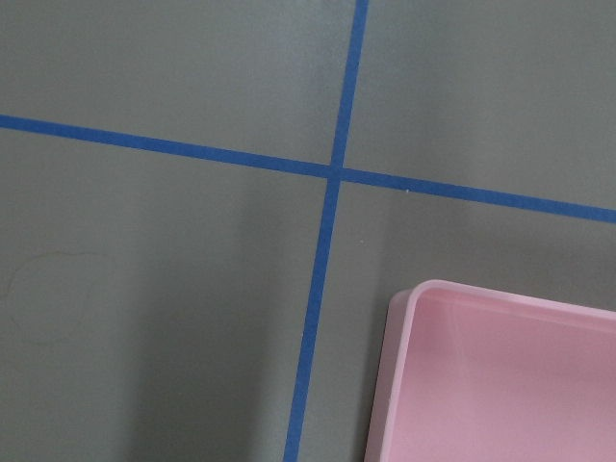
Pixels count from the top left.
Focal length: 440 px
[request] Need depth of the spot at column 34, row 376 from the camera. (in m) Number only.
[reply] 0.331
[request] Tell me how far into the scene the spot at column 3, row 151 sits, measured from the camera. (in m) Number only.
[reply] 0.345
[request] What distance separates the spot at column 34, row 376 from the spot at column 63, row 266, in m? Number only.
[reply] 0.084
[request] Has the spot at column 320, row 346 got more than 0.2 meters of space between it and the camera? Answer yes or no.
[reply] Yes.
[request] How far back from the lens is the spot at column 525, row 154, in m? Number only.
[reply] 0.343
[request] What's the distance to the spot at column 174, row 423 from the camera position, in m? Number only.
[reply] 0.327
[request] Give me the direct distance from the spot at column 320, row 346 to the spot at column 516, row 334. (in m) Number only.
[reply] 0.146
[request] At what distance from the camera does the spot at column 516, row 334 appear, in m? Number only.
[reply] 0.329
